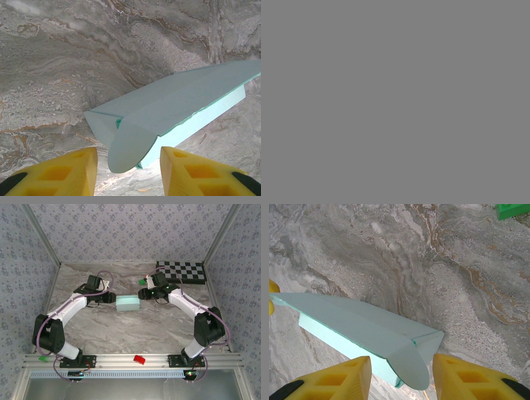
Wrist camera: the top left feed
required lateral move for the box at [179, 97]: right
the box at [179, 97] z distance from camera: 12.6cm
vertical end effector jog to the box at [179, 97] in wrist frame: 1.4cm up
